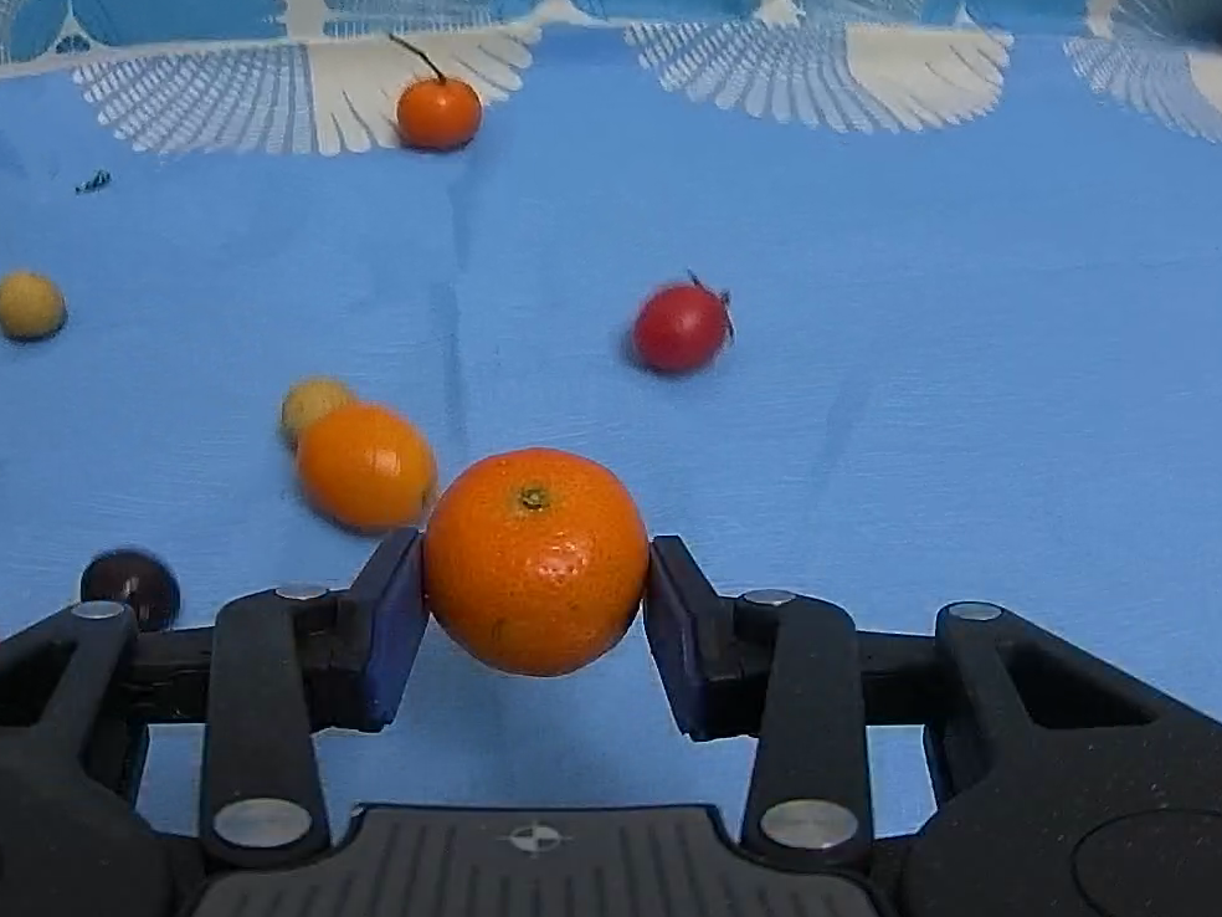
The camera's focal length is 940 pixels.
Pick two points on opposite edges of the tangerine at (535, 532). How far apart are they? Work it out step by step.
Actual size ≈ 3.4 cm
Opposite edges: (535, 447), (535, 677)
Size in the image = 677 − 447 = 230 px
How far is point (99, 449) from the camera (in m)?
0.275
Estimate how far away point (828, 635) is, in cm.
8.9
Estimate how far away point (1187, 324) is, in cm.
33.2
